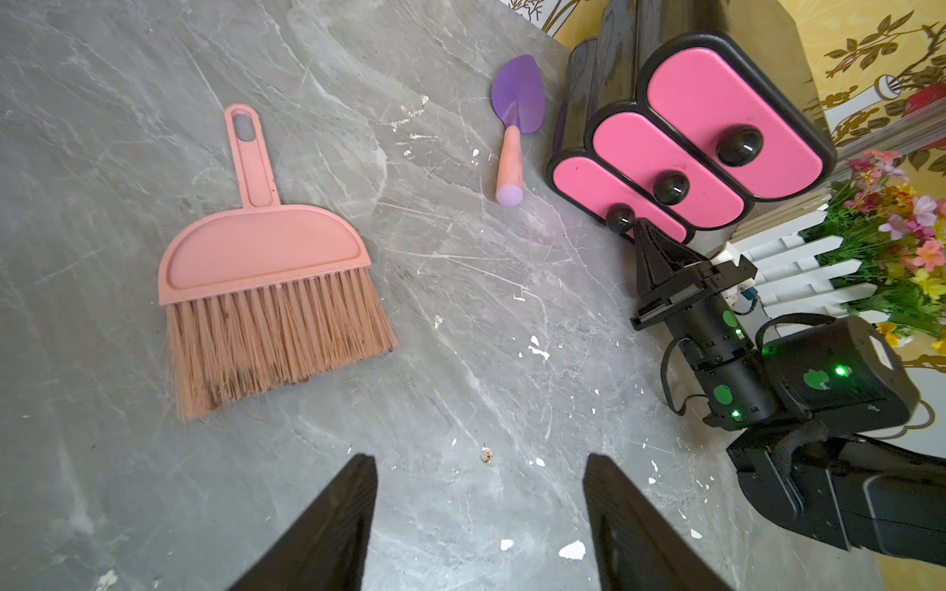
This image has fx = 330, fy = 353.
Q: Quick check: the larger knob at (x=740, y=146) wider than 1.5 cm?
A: Yes
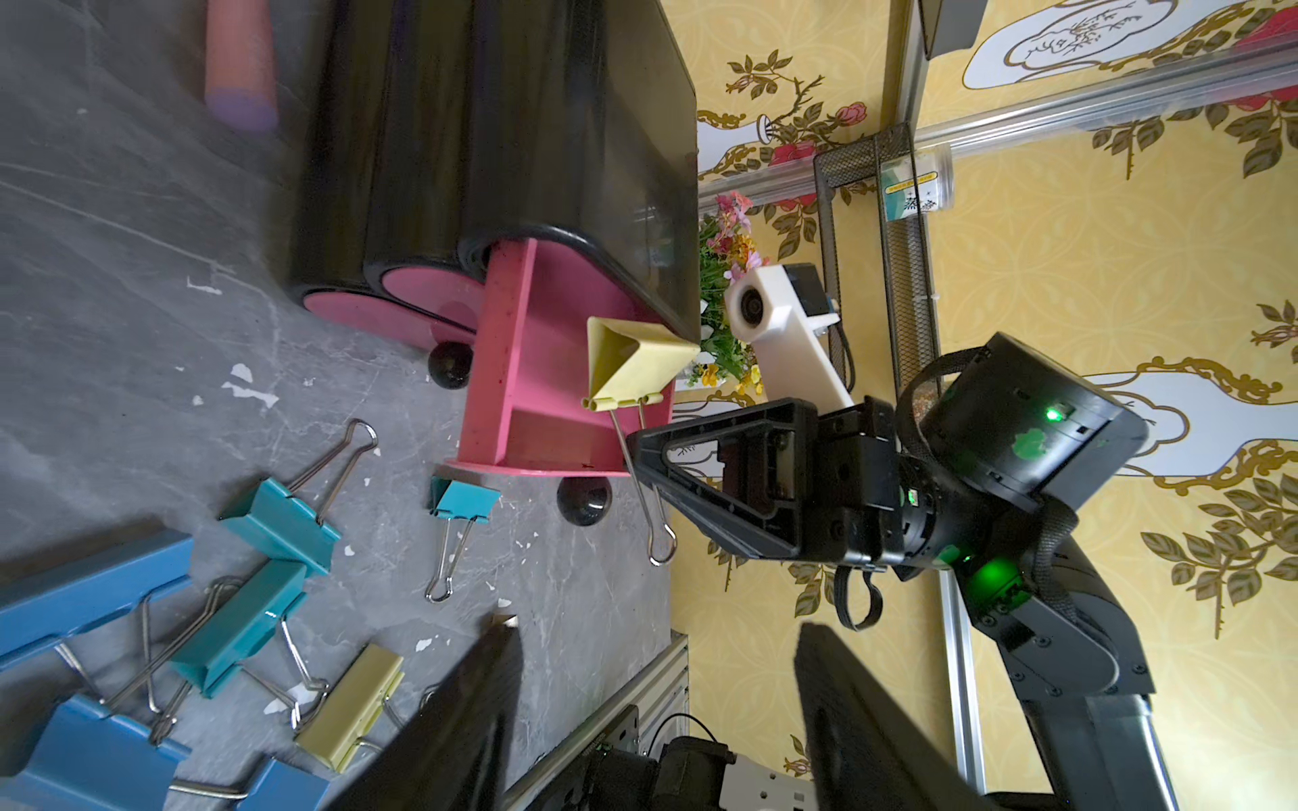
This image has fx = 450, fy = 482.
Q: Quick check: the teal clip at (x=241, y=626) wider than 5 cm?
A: No
